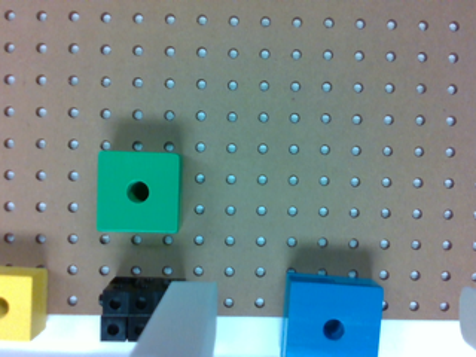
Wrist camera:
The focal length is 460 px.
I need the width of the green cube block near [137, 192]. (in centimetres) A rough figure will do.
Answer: About 6 cm, judging by the image.
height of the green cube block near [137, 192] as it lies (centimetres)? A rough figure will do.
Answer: It stands 3 cm high.
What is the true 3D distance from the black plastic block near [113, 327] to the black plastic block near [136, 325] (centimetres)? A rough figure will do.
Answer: Just about 2 cm.
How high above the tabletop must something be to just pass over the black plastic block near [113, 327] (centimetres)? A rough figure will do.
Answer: Its top is 4 cm up.
